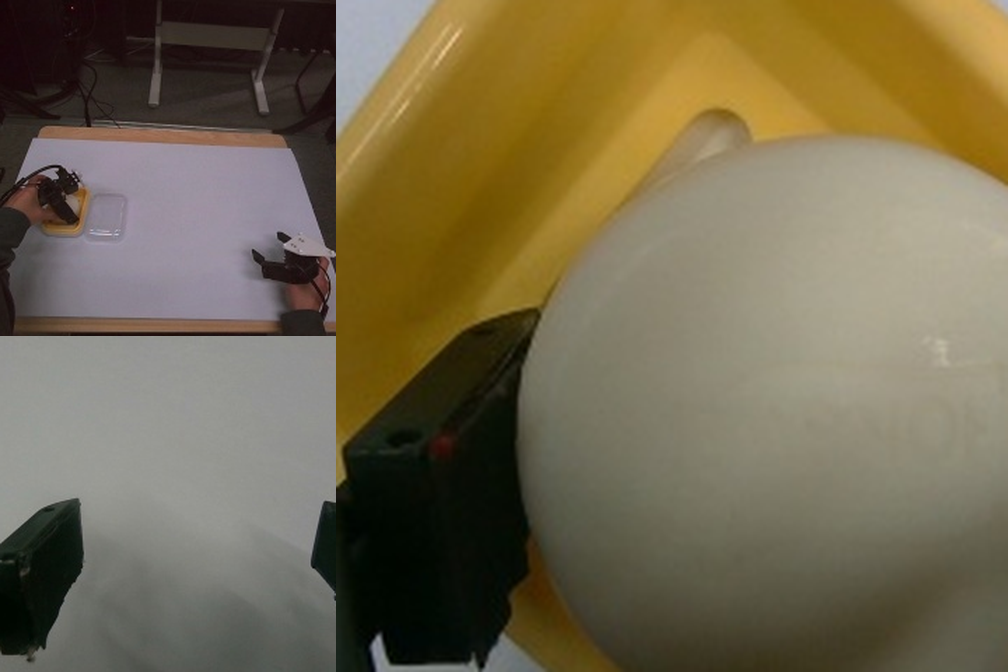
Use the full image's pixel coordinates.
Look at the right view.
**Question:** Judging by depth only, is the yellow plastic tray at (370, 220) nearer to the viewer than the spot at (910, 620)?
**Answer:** No.

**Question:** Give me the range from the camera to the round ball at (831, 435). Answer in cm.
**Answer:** Around 6.7 cm.

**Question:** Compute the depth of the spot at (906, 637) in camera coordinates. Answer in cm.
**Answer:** I'd say 7.0 cm.

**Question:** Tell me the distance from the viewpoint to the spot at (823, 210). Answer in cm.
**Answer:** It's about 6.9 cm away.

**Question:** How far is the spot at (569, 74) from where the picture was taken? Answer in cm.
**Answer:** Around 10.4 cm.

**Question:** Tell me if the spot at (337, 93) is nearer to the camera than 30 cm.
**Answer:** Yes.

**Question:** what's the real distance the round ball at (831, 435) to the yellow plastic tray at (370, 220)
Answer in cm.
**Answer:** That's roughly 6.1 cm.

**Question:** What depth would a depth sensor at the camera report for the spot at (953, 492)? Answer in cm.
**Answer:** 6.7 cm.

